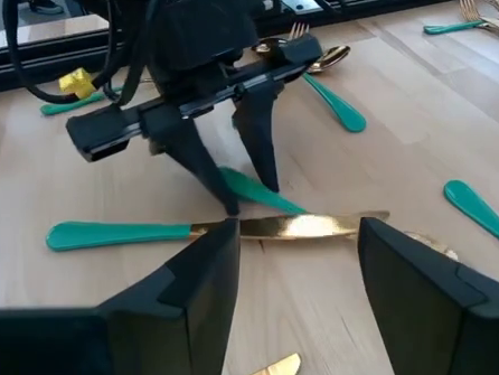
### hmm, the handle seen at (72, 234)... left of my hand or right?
left

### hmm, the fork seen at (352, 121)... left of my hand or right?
right

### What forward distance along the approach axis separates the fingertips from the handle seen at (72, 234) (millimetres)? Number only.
122

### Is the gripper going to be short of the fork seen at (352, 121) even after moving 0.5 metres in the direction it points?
no

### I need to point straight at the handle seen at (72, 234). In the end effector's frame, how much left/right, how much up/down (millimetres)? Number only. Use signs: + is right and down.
-145, 68

